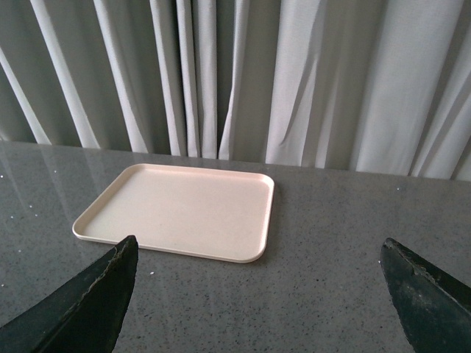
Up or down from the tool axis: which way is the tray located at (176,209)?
Move the gripper down.

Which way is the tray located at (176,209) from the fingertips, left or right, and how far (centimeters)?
About 11.1cm left.

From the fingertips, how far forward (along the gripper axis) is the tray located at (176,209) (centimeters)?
Something like 33.7cm.

